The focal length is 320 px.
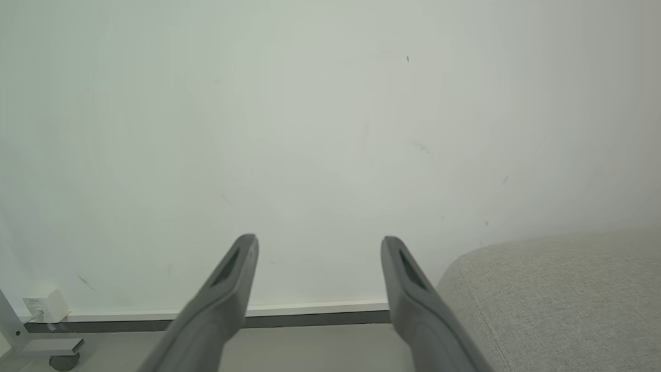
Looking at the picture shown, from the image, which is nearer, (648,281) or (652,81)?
(648,281)

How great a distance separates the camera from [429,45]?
57.2cm

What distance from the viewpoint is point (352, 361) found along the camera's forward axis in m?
0.668

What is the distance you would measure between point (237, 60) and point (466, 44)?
406mm

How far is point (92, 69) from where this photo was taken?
63.5cm

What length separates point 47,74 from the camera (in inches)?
25.40

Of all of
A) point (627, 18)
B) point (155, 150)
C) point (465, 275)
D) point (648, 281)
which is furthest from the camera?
point (155, 150)

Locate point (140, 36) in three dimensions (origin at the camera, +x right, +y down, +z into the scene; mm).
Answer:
(-360, -281, 609)

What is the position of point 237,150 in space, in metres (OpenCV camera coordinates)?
(-0.194, -0.072, 0.661)

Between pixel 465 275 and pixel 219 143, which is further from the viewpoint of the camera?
pixel 219 143

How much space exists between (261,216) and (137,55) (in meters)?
0.394

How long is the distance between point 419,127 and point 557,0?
11.30 inches

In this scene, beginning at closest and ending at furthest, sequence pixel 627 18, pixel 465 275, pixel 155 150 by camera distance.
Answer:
pixel 465 275
pixel 627 18
pixel 155 150

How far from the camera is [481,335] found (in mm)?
314

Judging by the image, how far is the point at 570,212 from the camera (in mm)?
642

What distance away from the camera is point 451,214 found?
665 mm

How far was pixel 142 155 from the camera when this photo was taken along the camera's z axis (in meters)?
0.681

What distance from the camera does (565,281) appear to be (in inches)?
12.68

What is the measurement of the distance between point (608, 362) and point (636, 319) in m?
0.057

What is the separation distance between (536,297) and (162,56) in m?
0.716

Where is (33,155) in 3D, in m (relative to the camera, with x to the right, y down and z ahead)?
(-0.695, -0.075, 0.705)

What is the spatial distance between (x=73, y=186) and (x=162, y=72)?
369mm
